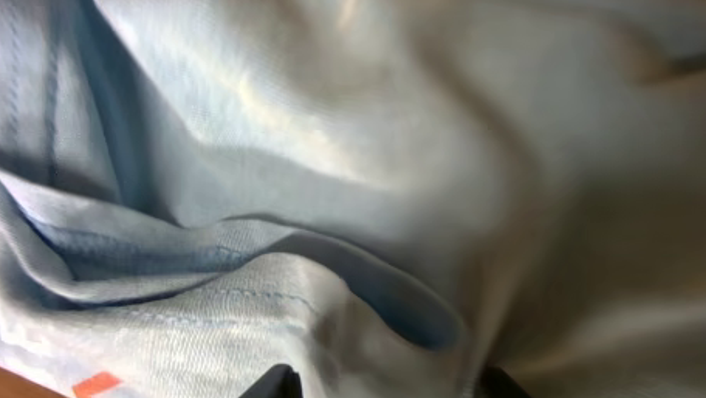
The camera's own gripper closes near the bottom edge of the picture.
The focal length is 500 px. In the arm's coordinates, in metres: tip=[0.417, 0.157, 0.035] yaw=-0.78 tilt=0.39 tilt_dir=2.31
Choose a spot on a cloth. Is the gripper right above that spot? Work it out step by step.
Cloth: at (383, 166)
Spot straight below the gripper: (441, 291)
Error right in the picture ≈ -0.018 m
Error up in the picture ≈ 0.029 m
Picture right, in the arm's axes = (cos(yaw), sin(yaw)) = (cos(-0.78), sin(-0.78)) = (0.711, -0.703)
Picture up, in the arm's axes = (-sin(yaw), cos(yaw)) = (0.703, 0.711)
Move = error right · picture right + error up · picture up = -0.018 · (0.711, -0.703) + 0.029 · (0.703, 0.711) = (0.008, 0.033) m
New position = tip + move = (0.417, 0.157) + (0.008, 0.033) = (0.425, 0.190) m
Distance to move = √(0.008² + 0.033²) = 0.034 m
Lined up (within 0.02 m)? 0.034 ≥ 0.02, so no
